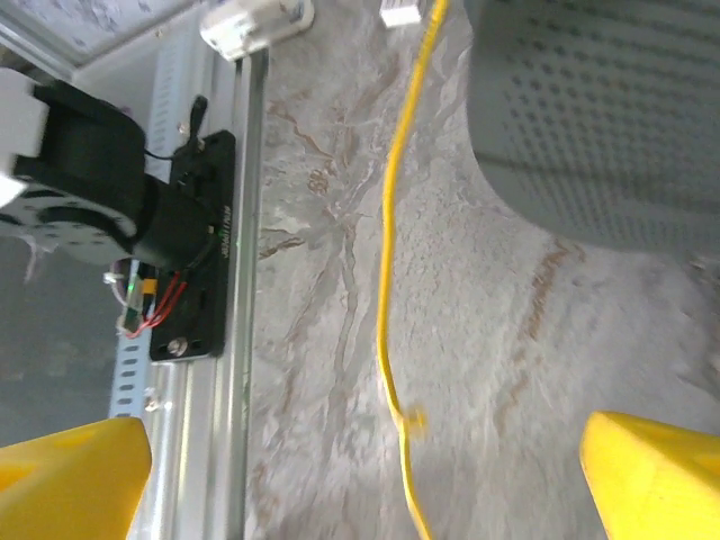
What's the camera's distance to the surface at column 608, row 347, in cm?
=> It's roughly 22.0 cm from the lens.
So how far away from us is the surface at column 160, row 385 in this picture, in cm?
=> I'd say 34.7 cm.
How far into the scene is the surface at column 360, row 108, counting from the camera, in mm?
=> That's 336 mm.
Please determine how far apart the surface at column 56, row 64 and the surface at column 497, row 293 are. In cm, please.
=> The distance is about 62.1 cm.
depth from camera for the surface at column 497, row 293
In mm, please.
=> Its depth is about 252 mm.
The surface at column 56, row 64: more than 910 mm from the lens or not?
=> No.
